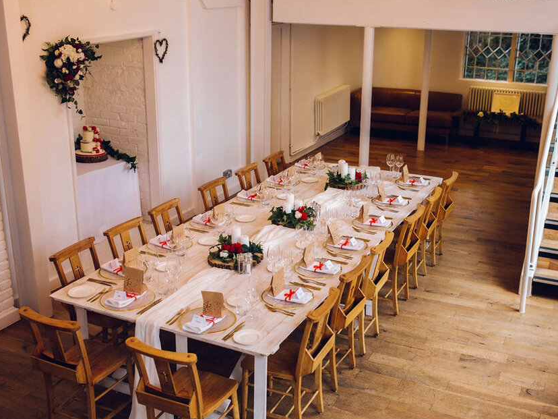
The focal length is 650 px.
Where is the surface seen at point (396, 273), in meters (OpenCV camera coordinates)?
(1.09, 0.60, 6.00)

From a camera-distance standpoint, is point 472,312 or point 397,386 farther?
point 472,312

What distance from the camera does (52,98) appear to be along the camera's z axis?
5.95m

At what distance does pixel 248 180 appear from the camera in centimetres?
722

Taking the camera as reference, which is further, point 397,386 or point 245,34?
point 245,34

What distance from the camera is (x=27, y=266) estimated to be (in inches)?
230

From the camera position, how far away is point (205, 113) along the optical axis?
8.36m

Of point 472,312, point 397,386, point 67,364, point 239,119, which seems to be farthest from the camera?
point 239,119

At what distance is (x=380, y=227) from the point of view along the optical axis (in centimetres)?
586

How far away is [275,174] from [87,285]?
3464 millimetres

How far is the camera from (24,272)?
587 centimetres

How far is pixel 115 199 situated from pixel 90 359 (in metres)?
3.39

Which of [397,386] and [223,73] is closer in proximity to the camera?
[397,386]

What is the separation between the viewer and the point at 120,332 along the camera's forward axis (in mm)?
5864

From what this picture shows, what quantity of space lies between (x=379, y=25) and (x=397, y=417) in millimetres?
5620

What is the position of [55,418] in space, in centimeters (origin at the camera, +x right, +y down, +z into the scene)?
(-151, 141, 444)

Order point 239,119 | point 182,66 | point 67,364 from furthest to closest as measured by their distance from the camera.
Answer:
point 239,119
point 182,66
point 67,364

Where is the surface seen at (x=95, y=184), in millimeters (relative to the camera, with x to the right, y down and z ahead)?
(-2008, -273, 7178)

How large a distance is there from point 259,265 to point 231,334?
1.03 meters

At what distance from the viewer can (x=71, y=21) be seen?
6.04 metres

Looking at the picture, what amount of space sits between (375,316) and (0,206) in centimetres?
338

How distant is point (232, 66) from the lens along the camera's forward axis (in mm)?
8790

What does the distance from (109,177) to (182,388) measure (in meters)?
3.88
